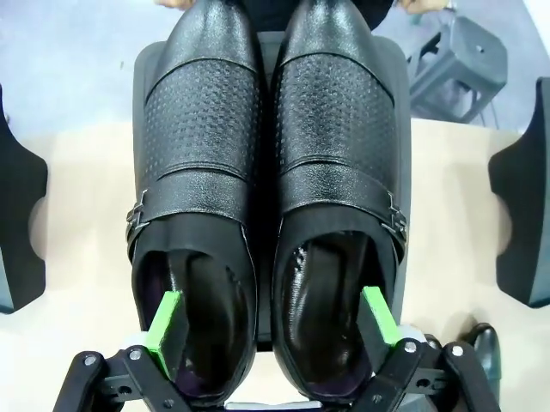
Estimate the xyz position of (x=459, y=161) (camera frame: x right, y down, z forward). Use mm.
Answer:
(222, -59, 324)

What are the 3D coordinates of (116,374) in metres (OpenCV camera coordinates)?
(-0.052, 0.054, 0.083)

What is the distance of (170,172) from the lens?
0.476 ft

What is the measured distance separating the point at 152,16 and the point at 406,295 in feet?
5.02

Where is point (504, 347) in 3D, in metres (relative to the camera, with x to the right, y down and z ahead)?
(0.300, 0.178, 0.298)

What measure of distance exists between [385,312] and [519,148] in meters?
0.29

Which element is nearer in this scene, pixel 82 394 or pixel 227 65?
pixel 82 394

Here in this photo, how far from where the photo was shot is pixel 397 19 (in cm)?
122.6

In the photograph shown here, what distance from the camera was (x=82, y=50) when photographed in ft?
3.86

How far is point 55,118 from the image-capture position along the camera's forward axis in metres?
1.14

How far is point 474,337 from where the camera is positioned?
0.27 m

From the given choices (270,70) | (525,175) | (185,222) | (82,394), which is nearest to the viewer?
(82,394)

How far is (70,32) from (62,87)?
0.37m

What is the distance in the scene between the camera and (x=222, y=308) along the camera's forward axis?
0.13 meters

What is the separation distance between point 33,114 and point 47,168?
1.28 m

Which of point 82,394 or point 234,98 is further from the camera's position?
point 234,98

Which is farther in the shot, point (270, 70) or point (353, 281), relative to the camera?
point (270, 70)

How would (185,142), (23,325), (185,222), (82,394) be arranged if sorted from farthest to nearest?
(23,325) > (185,142) > (185,222) > (82,394)

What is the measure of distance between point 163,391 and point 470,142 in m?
0.40

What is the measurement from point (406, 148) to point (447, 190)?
0.14 metres

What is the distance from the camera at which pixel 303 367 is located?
0.14m

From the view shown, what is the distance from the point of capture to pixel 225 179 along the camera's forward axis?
0.14m

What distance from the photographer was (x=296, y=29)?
6.67 inches
